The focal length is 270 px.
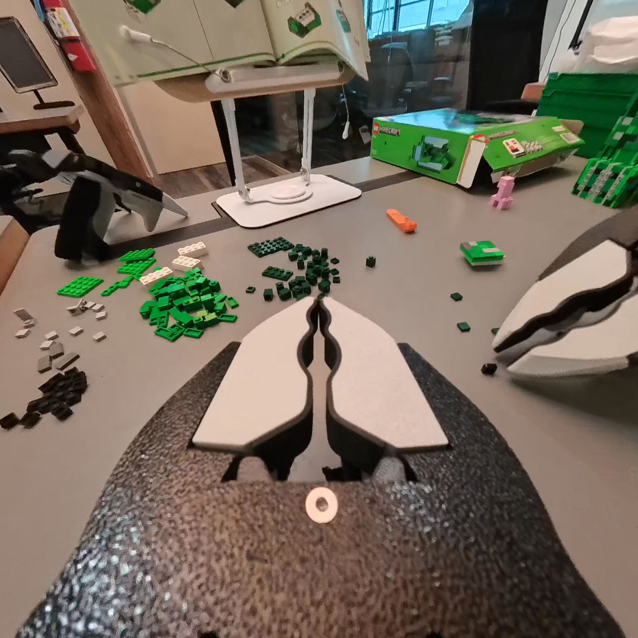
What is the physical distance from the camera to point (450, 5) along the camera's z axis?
3.663 metres

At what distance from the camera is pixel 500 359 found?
0.205m

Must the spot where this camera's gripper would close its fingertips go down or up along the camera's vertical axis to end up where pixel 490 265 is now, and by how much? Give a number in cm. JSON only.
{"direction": "up", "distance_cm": 4.9}

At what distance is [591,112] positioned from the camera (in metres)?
0.519

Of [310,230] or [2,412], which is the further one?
[310,230]

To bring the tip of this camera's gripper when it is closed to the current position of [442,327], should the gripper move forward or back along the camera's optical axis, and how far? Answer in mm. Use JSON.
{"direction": "forward", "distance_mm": 88}

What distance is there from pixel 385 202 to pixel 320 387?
360 mm

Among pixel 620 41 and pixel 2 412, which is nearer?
pixel 2 412

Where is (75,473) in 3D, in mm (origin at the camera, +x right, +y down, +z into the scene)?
(-146, 93, 161)

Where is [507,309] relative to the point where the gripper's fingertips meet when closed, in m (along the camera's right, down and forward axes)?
(0.172, 0.001, 0.100)

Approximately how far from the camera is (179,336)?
239 millimetres

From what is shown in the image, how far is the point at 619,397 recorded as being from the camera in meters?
0.178

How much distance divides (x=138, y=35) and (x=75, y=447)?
1.189 ft

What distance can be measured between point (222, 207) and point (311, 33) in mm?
253

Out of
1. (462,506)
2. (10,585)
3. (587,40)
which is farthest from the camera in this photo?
(587,40)

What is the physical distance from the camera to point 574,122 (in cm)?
47.0

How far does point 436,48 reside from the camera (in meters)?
3.214

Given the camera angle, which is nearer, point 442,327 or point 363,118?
point 442,327

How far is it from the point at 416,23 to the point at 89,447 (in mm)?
6195

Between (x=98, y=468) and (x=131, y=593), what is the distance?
17.0 centimetres

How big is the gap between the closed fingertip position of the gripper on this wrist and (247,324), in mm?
124

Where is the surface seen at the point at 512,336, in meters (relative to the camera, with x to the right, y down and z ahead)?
(0.135, 0.012, 0.187)

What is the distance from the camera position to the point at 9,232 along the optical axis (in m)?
0.371

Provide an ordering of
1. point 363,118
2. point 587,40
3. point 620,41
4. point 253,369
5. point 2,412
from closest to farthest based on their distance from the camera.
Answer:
point 253,369 → point 2,412 → point 620,41 → point 587,40 → point 363,118

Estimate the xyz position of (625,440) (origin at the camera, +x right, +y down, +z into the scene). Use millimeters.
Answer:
(181, 72, 158)

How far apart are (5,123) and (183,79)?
135.6 cm

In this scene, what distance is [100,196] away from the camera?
344mm
